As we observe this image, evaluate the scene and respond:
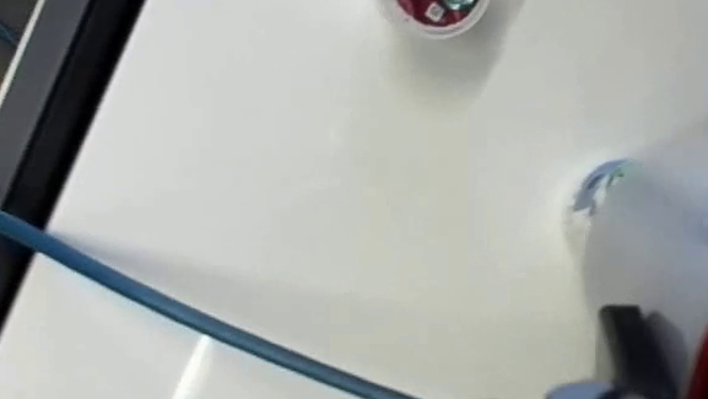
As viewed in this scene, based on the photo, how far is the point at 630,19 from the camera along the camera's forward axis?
0.442 metres

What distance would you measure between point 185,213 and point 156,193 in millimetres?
15

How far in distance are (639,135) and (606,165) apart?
3.0cm

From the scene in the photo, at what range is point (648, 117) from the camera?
1.480ft

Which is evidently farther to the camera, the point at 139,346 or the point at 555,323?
the point at 555,323

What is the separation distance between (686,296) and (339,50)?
0.295 meters

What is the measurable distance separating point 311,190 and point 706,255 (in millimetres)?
294

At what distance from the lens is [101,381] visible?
0.421 m

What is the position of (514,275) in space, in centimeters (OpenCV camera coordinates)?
(8.1, 3.8, 44.9)

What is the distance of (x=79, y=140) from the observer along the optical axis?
46.0cm

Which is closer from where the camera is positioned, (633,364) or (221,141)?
(633,364)

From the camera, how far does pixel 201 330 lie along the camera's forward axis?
38.7 centimetres

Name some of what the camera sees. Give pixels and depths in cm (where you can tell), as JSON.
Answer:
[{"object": "counter", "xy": [290, 251], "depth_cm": 42.8}, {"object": "slanting cable", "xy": [194, 317]}]

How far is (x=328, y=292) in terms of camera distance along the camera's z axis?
0.433 metres

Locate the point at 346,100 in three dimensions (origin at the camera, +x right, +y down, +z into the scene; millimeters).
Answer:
(-2, -45, 423)

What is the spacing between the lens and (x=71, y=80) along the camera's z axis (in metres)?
0.456

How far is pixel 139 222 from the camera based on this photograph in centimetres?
41.5

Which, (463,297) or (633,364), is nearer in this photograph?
(633,364)
